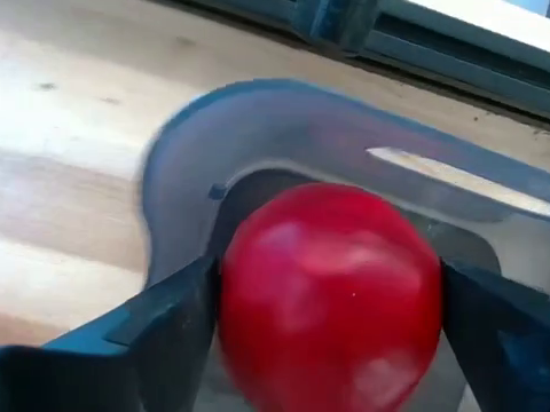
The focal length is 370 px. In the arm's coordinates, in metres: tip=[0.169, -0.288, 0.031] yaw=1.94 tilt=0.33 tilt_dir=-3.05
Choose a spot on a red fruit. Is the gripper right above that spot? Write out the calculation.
Red fruit: pixel (329, 318)
Spot straight below the gripper: (333, 270)
Gap right in the picture ≈ -0.006 m
Gap up in the picture ≈ -0.006 m
Picture right, in the arm's axes = (cos(yaw), sin(yaw)) = (cos(1.94), sin(1.94)) = (-0.361, 0.933)
Picture up, in the arm's axes = (-sin(yaw), cos(yaw)) = (-0.933, -0.361)
Move = gap right * picture right + gap up * picture up = -0.006 * (-0.361, 0.933) + (-0.006) * (-0.933, -0.361) = (0.008, -0.003) m
Target = tip + move = (0.169, -0.288) + (0.008, -0.003) = (0.177, -0.291) m
Distance to move = sqrt(0.008^2 + (-0.003)^2) = 0.009 m
Lined up (within 0.02 m)? 0.009 < 0.02, so yes
